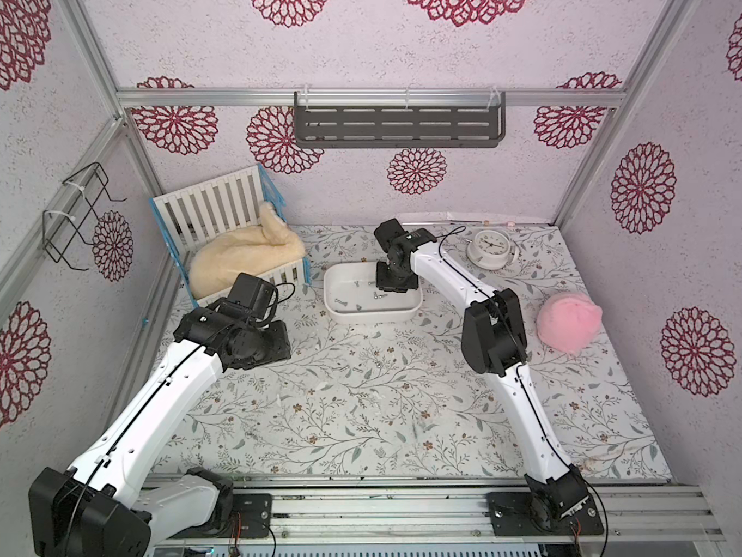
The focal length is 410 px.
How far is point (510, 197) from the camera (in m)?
1.228
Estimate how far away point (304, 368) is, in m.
0.950
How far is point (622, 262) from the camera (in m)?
0.999
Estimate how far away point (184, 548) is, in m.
0.732
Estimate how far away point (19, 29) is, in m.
0.688
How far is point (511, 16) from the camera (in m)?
0.841
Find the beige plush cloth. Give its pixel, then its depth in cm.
(220, 258), 103.6 cm
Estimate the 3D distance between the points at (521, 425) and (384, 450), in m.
0.292
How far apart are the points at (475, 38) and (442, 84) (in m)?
0.117
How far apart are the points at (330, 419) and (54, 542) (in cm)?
53.9
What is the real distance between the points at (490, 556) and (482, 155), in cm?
92.0
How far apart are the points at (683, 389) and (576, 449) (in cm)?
24.7
